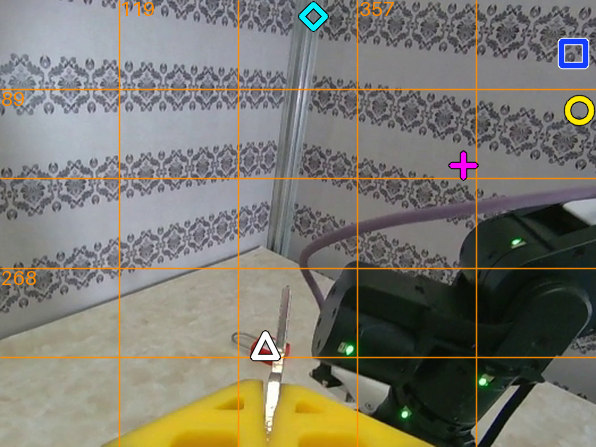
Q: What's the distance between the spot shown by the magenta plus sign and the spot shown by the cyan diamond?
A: about 392 mm
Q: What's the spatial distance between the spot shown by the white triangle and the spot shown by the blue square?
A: about 585 mm
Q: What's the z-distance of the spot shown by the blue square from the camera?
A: about 643 mm
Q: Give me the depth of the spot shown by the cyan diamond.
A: about 856 mm
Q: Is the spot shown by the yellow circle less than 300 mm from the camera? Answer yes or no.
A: no
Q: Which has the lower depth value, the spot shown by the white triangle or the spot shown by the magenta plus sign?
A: the spot shown by the white triangle
